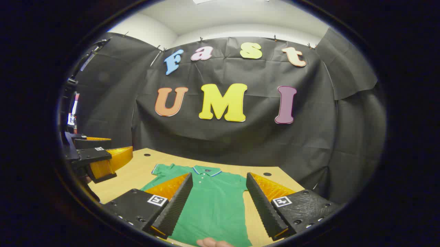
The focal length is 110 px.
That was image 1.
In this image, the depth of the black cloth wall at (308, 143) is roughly 595 mm.
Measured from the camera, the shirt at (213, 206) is 299 mm away.
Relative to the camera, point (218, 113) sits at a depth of 793 mm.
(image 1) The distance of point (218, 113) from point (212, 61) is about 554 mm.
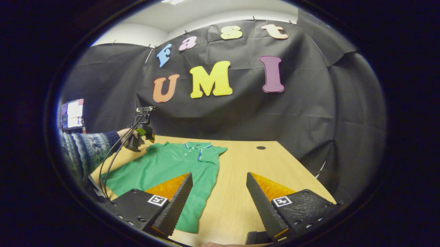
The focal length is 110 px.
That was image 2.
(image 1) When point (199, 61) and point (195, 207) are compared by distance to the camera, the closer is point (195, 207).
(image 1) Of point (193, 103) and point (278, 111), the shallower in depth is point (278, 111).
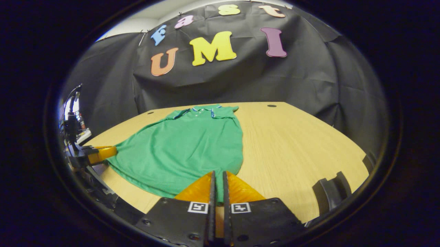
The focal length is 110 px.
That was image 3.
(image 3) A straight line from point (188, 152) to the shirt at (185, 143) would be 41 mm long.
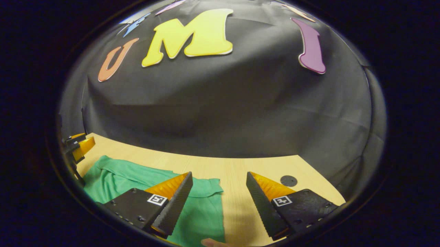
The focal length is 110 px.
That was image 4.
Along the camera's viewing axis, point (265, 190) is 88 mm out.
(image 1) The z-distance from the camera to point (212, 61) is 810 mm.
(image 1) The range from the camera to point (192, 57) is 857 mm.
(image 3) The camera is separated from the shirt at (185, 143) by 256 mm.
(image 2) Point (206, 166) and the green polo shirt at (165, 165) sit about 177 mm from each other.
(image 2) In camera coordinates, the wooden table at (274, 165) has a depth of 385 mm.
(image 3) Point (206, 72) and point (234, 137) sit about 669 mm from each other.
